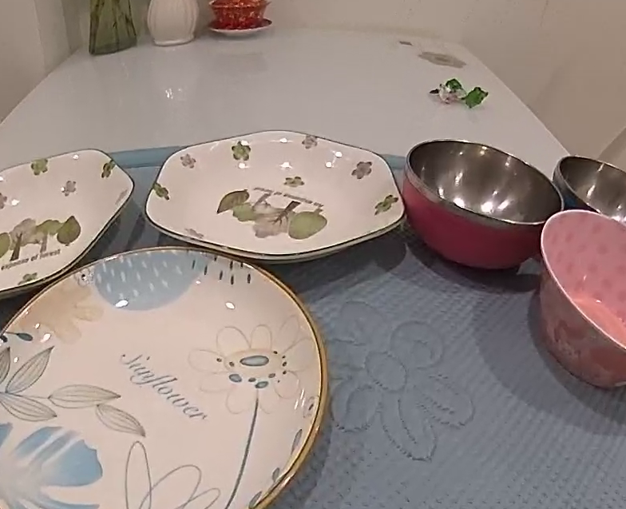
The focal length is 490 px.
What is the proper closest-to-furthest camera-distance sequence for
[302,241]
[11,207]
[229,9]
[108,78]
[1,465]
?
[1,465] < [302,241] < [11,207] < [108,78] < [229,9]

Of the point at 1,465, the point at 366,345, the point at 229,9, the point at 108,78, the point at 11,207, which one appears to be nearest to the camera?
the point at 1,465

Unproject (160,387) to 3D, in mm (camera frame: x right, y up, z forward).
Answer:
(-85, -70, 259)

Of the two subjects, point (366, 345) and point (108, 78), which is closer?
point (366, 345)

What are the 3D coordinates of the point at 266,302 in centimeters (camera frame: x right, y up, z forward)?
(-2.7, -2.8, 28.9)

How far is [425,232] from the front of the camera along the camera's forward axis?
343 mm

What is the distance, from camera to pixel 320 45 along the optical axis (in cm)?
82.9

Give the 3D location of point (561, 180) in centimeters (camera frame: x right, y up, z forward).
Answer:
(19.2, 6.9, 35.7)

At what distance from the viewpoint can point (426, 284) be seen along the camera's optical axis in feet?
1.110

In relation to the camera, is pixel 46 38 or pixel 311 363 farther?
pixel 46 38

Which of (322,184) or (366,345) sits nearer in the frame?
(366,345)

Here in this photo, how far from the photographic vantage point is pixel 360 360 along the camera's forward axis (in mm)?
283

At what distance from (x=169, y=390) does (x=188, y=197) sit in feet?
0.573

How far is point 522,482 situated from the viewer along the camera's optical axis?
22.4 cm

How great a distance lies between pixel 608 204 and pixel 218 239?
33.7 centimetres

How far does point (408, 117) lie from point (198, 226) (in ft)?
1.088

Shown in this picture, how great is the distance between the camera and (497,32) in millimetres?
948

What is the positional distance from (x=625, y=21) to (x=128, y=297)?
1.171m

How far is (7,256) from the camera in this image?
13.65 inches

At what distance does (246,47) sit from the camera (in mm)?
803

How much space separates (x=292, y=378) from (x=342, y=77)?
545mm

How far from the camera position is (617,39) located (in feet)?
3.043

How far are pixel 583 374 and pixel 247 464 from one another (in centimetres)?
21.3
